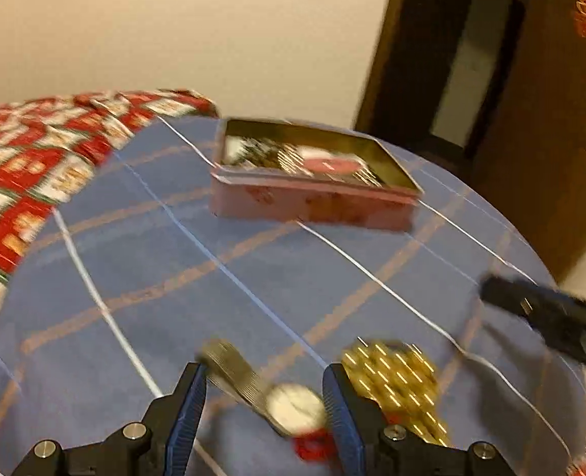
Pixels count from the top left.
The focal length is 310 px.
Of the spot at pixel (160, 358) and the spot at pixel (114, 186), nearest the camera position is the spot at pixel (160, 358).
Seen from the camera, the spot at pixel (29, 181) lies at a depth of 266 millimetres.
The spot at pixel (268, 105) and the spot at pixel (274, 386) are 1491 millimetres apart.
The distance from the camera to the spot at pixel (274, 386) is 157 millimetres.
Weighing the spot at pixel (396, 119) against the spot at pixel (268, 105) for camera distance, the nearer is the spot at pixel (268, 105).
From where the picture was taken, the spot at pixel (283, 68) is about 1329 millimetres away.
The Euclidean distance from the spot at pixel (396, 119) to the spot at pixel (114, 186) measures 3138 millimetres.
